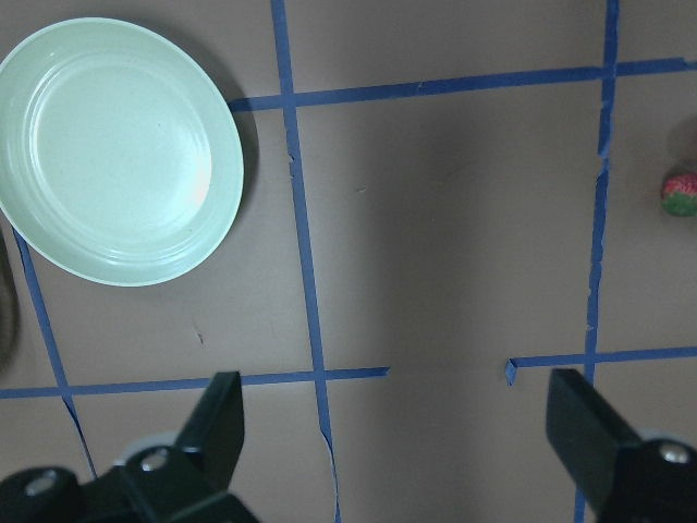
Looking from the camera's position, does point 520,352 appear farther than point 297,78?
Yes

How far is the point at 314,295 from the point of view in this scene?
1.417 feet

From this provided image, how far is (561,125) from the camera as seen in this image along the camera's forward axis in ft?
1.260

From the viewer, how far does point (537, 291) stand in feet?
1.393

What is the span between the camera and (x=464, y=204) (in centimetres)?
40.4

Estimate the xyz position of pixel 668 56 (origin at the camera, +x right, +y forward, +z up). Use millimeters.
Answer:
(226, 367, 148)

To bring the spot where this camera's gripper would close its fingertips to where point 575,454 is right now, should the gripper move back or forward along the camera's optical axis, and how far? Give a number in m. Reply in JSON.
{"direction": "back", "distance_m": 0.033}

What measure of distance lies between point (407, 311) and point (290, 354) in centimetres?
11.1

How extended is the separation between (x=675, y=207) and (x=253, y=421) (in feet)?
1.294

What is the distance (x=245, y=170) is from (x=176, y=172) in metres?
0.053

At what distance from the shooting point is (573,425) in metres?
0.127

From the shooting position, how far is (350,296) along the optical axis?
1.414 ft

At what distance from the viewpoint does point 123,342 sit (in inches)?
17.72

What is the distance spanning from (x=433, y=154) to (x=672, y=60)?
183 millimetres

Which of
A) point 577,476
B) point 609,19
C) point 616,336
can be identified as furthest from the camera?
point 616,336

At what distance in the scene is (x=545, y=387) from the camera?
1.487 ft

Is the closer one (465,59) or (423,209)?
(465,59)

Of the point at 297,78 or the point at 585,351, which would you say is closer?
the point at 297,78

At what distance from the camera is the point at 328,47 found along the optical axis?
371mm

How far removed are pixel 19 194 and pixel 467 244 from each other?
355mm

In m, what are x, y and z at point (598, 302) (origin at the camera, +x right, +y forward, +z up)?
(0.203, 0.427, -0.036)

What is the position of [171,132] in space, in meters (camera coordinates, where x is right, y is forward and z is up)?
(-0.141, 0.388, 0.097)

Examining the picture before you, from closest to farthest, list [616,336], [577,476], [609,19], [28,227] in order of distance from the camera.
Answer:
[577,476] → [609,19] → [28,227] → [616,336]

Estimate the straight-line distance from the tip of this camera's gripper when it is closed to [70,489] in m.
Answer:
0.092

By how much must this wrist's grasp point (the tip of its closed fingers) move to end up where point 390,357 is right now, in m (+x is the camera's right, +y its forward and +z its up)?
(0.018, 0.289, -0.048)

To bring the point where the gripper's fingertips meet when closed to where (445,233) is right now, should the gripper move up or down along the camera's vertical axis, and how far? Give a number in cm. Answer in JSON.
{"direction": "up", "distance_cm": 6.0}

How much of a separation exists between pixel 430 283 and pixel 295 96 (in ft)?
0.603
